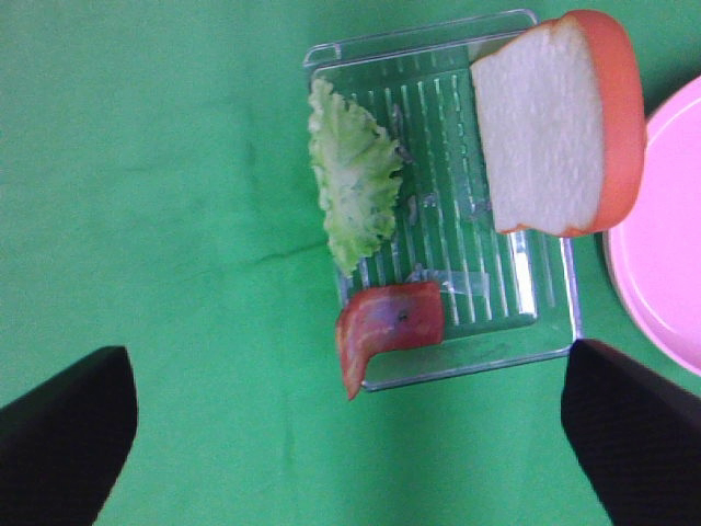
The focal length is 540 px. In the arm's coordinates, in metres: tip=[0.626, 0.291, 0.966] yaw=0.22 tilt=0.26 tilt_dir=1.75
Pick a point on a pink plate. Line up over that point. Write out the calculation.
Pink plate: at (653, 249)
Where the gripper would land: (338, 265)
Offset right in the image ≈ 0.200 m
Offset up in the image ≈ 0.006 m
Image right, in the arm's axes = (cos(yaw), sin(yaw)) = (cos(0.22), sin(0.22)) = (0.976, 0.218)
Image up, in the arm's axes = (-sin(yaw), cos(yaw)) = (-0.218, 0.976)
Move = offset right × image right + offset up × image up = 0.200 × (0.976, 0.218) + 0.006 × (-0.218, 0.976) = (0.194, 0.049) m
Target = tip + move = (0.626, 0.291) + (0.194, 0.049) = (0.820, 0.340) m
Length of the move = √(0.194² + 0.049²) = 0.200 m
Lined up before moving (within 0.02 m)? 0.200 ≥ 0.02, so no
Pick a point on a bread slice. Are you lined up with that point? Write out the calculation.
Bread slice: at (559, 93)
Where the gripper would land: (338, 265)
Offset right in the image ≈ 0.095 m
Offset up in the image ≈ 0.085 m
Image right, in the arm's axes = (cos(yaw), sin(yaw)) = (cos(0.22), sin(0.22)) = (0.976, 0.218)
Image up, in the arm's axes = (-sin(yaw), cos(yaw)) = (-0.218, 0.976)
Move = offset right × image right + offset up × image up = 0.095 × (0.976, 0.218) + 0.085 × (-0.218, 0.976) = (0.074, 0.104) m
Target = tip + move = (0.626, 0.291) + (0.074, 0.104) = (0.700, 0.395) m
Length of the move = √(0.074² + 0.104²) = 0.128 m
Lined up (within 0.02 m)? 0.128 ≥ 0.02, so no
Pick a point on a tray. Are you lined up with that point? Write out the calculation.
Tray: at (507, 285)
Where the gripper would land: (338, 265)
Offset right in the image ≈ 0.112 m
Offset up in the image ≈ -0.020 m
Image right, in the arm's axes = (cos(yaw), sin(yaw)) = (cos(0.22), sin(0.22)) = (0.976, 0.218)
Image up, in the arm's axes = (-sin(yaw), cos(yaw)) = (-0.218, 0.976)
Move = offset right × image right + offset up × image up = 0.112 × (0.976, 0.218) + (-0.020) × (-0.218, 0.976) = (0.114, 0.005) m
Target = tip + move = (0.626, 0.291) + (0.114, 0.005) = (0.740, 0.296) m
Length of the move = √(0.114² + 0.005²) = 0.114 m
Lined up (within 0.02 m)? 0.114 ≥ 0.02, so no
